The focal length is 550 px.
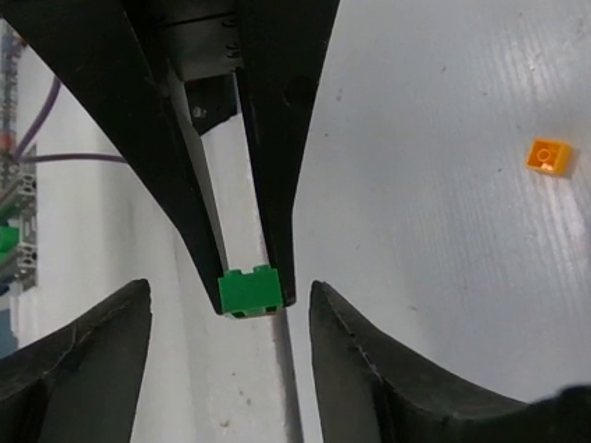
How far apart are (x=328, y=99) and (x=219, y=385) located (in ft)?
0.825

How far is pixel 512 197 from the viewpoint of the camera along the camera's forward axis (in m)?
0.308

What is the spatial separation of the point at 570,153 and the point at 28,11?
271 millimetres

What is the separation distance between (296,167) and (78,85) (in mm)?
56

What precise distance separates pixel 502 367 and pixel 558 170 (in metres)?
0.106

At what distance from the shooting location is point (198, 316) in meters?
0.503

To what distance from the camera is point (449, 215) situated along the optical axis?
1.090ft

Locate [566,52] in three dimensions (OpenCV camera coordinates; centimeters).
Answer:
(14.0, -8.8, 29.6)

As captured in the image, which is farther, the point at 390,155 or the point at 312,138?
the point at 312,138

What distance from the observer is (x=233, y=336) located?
452 millimetres

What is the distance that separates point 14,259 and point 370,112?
64.9 centimetres

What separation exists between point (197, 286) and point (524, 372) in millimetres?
306

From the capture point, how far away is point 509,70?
317mm

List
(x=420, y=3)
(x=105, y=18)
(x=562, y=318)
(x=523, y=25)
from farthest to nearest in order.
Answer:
(x=420, y=3) → (x=523, y=25) → (x=562, y=318) → (x=105, y=18)

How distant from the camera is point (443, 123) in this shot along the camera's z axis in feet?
1.122

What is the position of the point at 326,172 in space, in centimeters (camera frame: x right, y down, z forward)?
(2.2, -3.6, 40.6)

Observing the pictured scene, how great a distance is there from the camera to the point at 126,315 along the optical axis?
0.117m

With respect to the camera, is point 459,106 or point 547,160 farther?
point 459,106

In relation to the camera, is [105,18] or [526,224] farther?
[526,224]

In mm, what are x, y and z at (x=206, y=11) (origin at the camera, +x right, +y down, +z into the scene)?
(-20, -47, 121)

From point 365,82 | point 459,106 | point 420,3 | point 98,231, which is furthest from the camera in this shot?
point 98,231

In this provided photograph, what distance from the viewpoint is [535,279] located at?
0.963 feet

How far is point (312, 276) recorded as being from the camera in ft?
1.322
